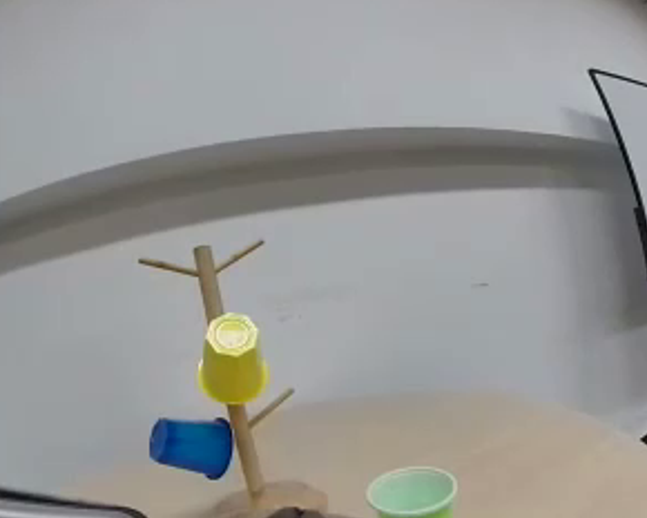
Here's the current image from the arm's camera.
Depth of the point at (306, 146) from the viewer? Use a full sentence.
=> The camera sees the point at (306, 146) at a depth of 100.7 cm.
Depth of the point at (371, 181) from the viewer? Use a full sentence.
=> The camera sees the point at (371, 181) at a depth of 112.2 cm.
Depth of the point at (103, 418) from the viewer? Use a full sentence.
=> The camera sees the point at (103, 418) at a depth of 77.9 cm.
